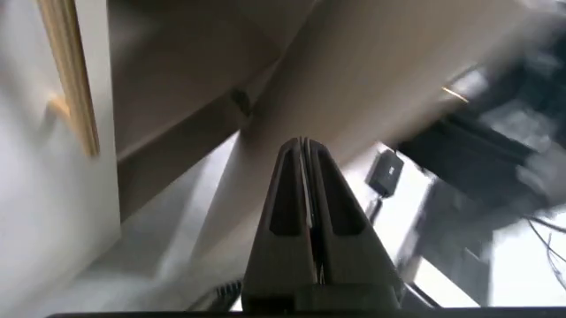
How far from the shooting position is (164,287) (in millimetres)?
673

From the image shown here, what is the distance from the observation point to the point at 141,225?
699 millimetres

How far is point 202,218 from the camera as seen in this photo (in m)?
0.79

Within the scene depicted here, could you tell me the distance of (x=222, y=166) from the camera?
2.902ft

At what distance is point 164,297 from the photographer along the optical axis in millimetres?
666

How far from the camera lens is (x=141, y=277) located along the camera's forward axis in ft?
2.15

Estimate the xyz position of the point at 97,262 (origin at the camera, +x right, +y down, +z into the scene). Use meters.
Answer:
(-0.404, 0.219, 0.625)

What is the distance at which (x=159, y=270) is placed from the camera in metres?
0.68

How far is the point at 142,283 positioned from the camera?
653 millimetres

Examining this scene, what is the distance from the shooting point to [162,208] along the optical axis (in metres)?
0.74
